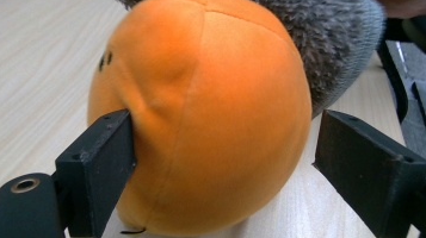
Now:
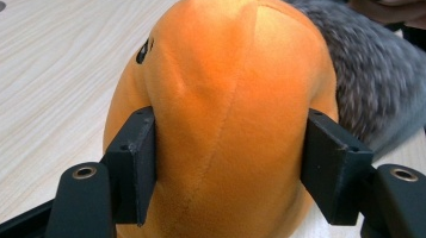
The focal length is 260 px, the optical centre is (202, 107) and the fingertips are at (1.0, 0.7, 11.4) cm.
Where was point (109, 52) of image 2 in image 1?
[81, 68]
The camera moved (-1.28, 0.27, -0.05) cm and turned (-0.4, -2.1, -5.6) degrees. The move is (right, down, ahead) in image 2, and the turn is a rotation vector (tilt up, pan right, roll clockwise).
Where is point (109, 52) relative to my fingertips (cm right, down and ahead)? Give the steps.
In image 1: (81, 68)
Lens distortion: small
With the camera's turn undone = (81, 68) rotated by (0.4, 2.1, 5.6) degrees = (97, 56)
Shift in x = 97 − 109 = -12 px
Pixels from centre = 97 − 202 = -105 px
Depth = (focal length × move right − pixels from centre × move ahead) ÷ shift = (260 × (-1.28) − (-105) × (-0.05)) ÷ (-12) = (-332.8 − 5.25) ÷ (-12) = -338.05 ÷ (-12) = 28.2 cm
Right of the camera = (x − centre x) × depth ÷ focal length = (109 − 202) × 28.2 ÷ 260 = -10.1 cm
Down from the camera = (y − centre y) × depth ÷ focal length = (52 − 107) × 28.2 ÷ 260 = -6.0 cm
From the fingertips = (right, down, depth) − fingertips = (-10.1, -6.0, 28.2) − (1.0, 0.7, 11.4) = (-11.1, -6.7, 16.8) cm
Between the fingers? no
